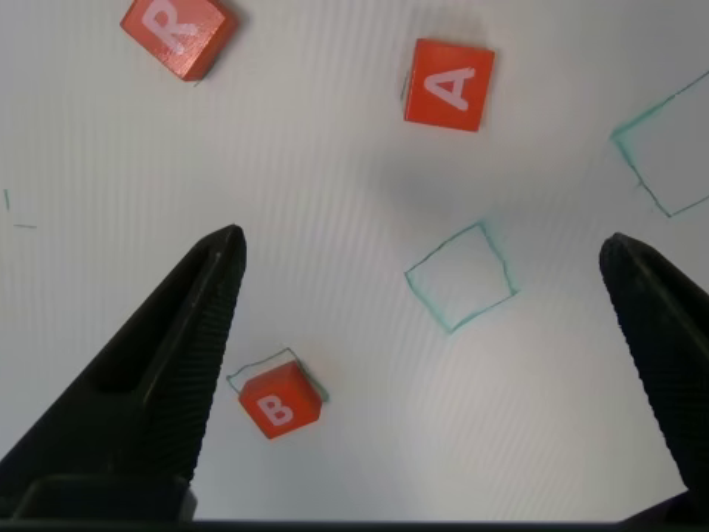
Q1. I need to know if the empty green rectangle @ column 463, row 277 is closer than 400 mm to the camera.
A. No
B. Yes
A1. B. Yes

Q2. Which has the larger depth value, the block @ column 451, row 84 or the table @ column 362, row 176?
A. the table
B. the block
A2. A. the table

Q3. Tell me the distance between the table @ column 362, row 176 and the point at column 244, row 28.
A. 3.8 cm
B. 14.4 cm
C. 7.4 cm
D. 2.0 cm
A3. C. 7.4 cm

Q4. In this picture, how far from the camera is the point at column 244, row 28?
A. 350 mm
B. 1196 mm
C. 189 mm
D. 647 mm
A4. C. 189 mm

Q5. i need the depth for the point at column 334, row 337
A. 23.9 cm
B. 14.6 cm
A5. A. 23.9 cm

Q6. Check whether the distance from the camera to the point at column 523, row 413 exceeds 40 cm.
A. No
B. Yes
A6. A. No

